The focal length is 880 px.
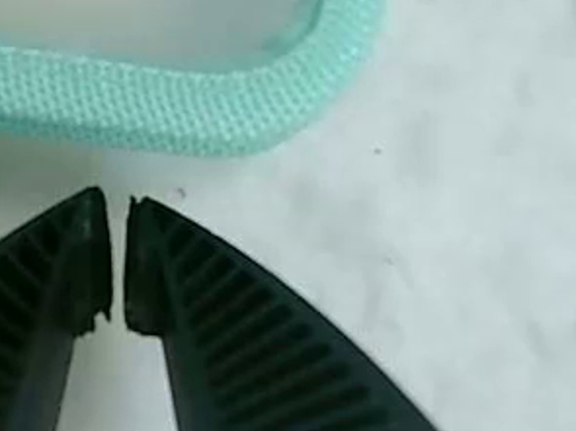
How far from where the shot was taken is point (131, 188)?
0.170 meters

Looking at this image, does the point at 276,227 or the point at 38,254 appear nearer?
the point at 38,254

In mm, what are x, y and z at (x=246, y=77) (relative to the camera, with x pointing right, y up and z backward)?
(-6, 21, -134)

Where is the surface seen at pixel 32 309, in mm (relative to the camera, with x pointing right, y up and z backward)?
(-34, -13, -116)

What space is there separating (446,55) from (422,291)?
0.048 m

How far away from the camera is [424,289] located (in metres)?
0.179

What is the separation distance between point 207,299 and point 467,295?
3.02 inches

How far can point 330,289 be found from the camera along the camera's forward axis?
0.176 meters

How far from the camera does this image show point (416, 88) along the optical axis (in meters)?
0.181

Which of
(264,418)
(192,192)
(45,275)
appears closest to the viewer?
(264,418)

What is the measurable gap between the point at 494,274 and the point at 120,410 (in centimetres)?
7.7

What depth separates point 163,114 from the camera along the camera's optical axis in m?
0.134

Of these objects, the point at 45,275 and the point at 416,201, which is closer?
the point at 45,275

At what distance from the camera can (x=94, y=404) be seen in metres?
0.165

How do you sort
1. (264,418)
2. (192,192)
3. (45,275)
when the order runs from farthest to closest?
(192,192) > (45,275) > (264,418)

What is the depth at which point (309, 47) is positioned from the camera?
0.136 m

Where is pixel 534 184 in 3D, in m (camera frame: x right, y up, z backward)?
(0.049, 0.007, -0.184)

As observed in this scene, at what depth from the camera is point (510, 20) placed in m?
0.185

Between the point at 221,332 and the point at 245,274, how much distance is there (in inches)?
0.55

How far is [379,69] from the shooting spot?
0.180m

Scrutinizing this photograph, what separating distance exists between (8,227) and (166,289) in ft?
0.194

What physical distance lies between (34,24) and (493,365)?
0.367 ft

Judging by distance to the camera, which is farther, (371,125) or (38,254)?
(371,125)
